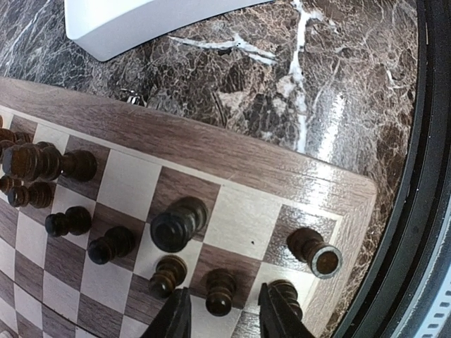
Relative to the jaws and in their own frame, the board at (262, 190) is 2cm right, 3cm up and 4cm forward.
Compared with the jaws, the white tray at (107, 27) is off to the left.
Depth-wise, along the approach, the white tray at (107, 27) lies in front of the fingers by 7cm.
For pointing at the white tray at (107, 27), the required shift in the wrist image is up.
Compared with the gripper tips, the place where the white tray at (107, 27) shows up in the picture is higher.
